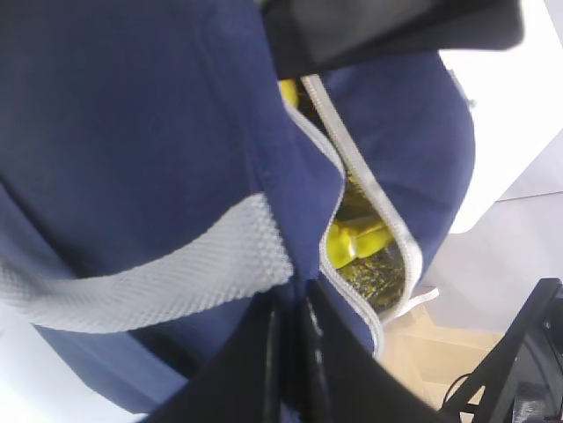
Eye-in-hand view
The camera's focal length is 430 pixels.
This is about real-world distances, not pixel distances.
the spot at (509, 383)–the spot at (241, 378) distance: 544mm
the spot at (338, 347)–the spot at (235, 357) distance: 20mm
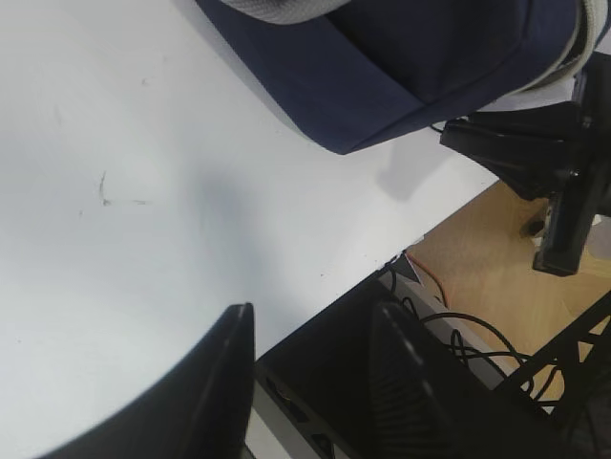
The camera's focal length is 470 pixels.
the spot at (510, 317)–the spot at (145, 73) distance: 1296mm
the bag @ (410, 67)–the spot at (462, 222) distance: 1106mm
